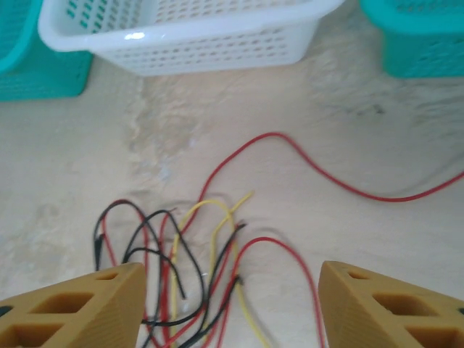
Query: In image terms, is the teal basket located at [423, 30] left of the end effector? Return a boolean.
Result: False
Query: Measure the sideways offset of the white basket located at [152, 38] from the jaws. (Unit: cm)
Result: 6 cm to the left
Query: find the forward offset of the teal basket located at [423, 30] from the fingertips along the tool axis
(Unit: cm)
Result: 11 cm
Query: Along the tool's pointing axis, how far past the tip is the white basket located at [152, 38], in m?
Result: 0.17 m
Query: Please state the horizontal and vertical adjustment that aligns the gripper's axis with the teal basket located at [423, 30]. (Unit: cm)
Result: 11 cm to the right; 7 cm up
